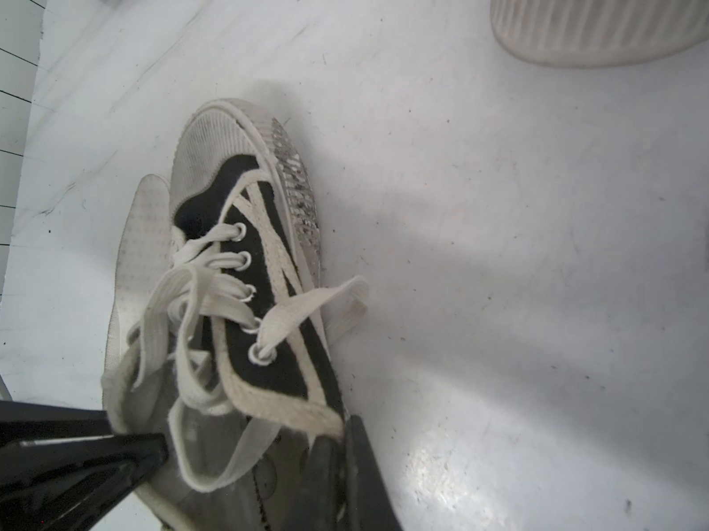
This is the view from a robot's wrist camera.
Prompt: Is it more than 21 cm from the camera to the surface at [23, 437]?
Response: no

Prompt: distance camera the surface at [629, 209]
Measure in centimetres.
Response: 11.1 cm

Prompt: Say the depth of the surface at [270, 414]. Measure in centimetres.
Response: 8.7 cm

